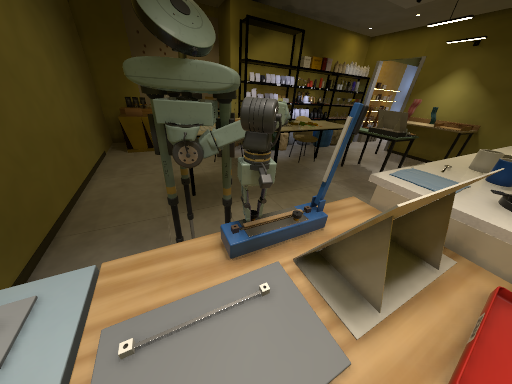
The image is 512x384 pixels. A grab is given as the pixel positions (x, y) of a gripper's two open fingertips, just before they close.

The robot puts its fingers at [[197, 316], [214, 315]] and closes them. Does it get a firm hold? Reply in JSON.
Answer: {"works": false, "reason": "slips"}

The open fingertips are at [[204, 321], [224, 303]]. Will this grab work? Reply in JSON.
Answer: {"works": false, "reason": "slips"}

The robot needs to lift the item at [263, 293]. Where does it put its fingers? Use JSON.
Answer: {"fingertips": [[204, 307], [208, 324]]}

